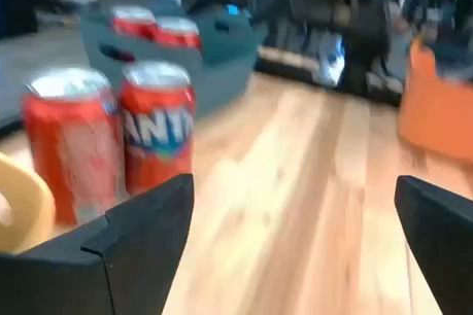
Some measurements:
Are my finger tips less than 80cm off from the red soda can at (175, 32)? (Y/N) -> Y
